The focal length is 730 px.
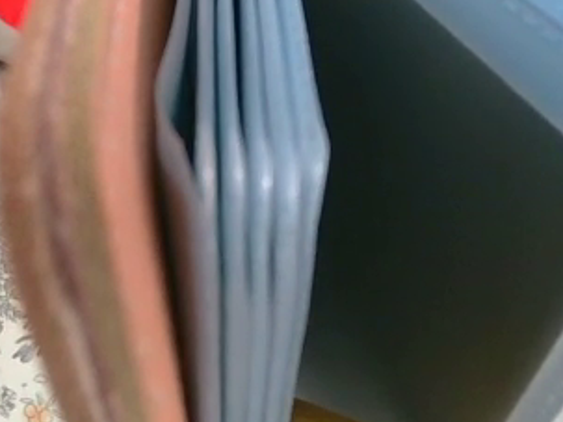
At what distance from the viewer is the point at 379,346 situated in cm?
8.6

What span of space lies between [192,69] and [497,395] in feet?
0.154

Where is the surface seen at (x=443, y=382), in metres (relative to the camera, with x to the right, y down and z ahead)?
(0.017, 0.018, 0.082)

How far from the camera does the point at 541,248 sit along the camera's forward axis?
69 millimetres

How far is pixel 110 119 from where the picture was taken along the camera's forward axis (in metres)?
0.048

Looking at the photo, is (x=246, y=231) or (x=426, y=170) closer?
(x=246, y=231)

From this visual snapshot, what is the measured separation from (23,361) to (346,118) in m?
0.392

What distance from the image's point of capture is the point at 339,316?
0.087 metres

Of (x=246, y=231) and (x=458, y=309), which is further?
(x=458, y=309)

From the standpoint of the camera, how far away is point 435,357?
0.267ft

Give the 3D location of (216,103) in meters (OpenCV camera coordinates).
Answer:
(-0.005, -0.008, 0.054)

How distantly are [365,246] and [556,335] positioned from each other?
0.068 feet

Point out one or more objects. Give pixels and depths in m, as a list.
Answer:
- dark grey credit card (446, 224): 0.075 m

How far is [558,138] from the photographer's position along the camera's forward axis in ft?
0.209

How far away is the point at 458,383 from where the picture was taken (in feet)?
0.266

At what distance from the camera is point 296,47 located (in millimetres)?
58
